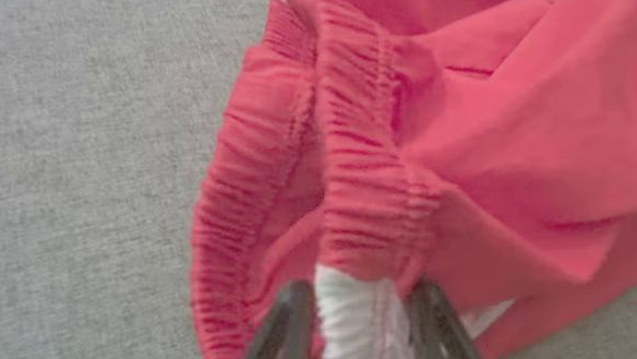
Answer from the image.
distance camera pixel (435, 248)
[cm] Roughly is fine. 10 centimetres
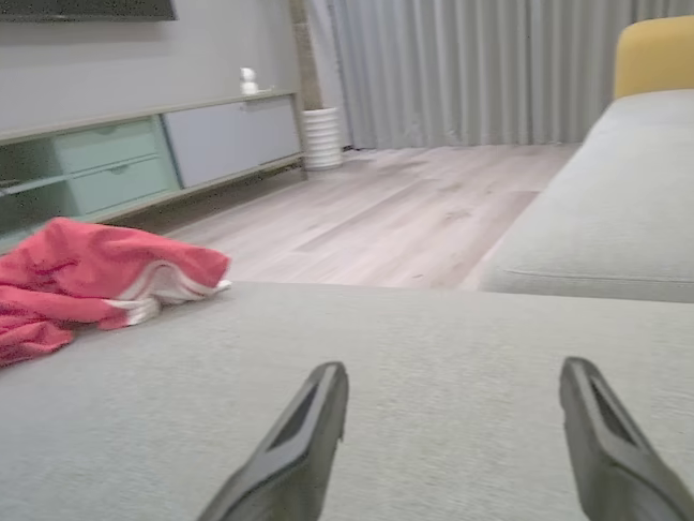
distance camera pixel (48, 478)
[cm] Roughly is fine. 32 centimetres
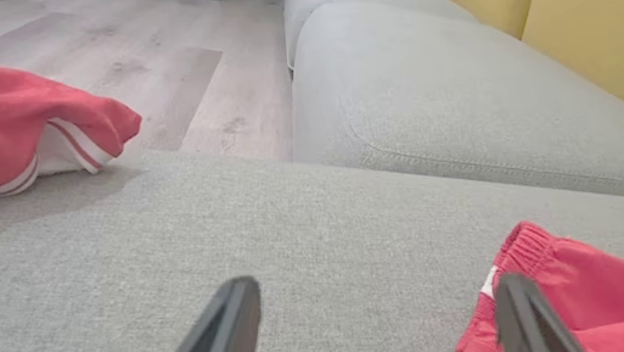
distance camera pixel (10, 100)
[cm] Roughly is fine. 34 centimetres
